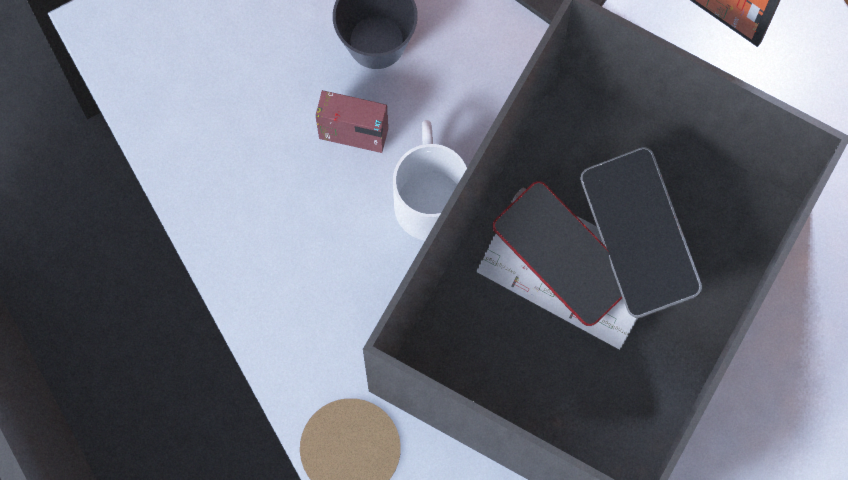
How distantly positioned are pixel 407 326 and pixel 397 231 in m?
0.120

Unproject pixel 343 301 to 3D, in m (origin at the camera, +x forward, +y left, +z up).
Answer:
(2.256, 0.082, -0.063)

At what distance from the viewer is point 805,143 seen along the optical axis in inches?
83.75

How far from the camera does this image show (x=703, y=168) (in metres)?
2.287

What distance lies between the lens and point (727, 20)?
2224 mm

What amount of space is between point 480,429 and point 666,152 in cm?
39.4

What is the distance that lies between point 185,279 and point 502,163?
0.807 meters

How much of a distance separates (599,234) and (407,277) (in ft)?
0.843

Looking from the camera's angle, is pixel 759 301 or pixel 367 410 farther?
pixel 367 410

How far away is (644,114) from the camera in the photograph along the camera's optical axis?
2.296 metres

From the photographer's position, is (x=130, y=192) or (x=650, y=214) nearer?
(x=650, y=214)

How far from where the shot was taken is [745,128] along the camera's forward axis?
7.141 ft

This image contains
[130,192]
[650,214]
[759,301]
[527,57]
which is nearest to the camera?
[759,301]

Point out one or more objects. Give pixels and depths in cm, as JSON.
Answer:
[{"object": "phone", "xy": [560, 252], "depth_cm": 217.7}]

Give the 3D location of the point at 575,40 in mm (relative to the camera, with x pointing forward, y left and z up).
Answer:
(2203, -151, 199)

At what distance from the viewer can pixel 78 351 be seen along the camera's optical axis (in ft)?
9.583

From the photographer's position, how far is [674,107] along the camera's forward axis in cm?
222.9

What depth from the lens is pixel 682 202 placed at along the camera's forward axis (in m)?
2.278
